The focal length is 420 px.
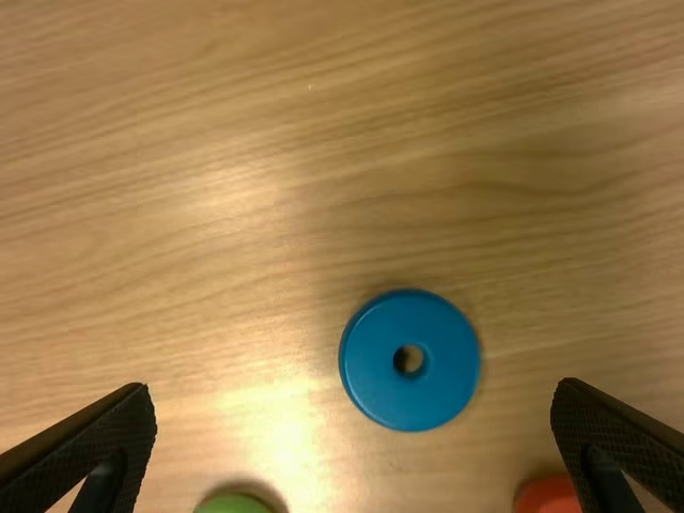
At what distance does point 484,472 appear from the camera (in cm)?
20.4

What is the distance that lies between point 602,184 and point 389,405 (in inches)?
5.99

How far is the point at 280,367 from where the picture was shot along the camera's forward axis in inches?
8.45

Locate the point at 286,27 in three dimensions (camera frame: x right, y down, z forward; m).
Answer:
(-0.032, -0.123, 0.225)

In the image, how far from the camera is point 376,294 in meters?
0.21

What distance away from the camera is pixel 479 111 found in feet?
0.70

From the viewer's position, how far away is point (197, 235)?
22.2cm

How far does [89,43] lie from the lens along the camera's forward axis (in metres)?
0.23

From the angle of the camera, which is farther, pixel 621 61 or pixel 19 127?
pixel 19 127

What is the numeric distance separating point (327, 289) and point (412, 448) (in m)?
0.09

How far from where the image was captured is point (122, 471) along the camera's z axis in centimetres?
7.0

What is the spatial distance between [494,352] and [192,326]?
0.15 m

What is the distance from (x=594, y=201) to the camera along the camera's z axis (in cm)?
20.8

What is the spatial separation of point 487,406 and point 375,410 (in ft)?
0.19

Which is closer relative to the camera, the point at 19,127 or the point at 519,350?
the point at 519,350

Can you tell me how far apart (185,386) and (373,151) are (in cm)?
15.7

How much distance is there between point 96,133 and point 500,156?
0.22 metres

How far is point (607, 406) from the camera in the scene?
0.07m

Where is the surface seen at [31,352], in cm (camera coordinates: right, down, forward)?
(-17.0, 5.3, 22.4)

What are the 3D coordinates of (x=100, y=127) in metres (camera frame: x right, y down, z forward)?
(-0.135, -0.070, 0.229)
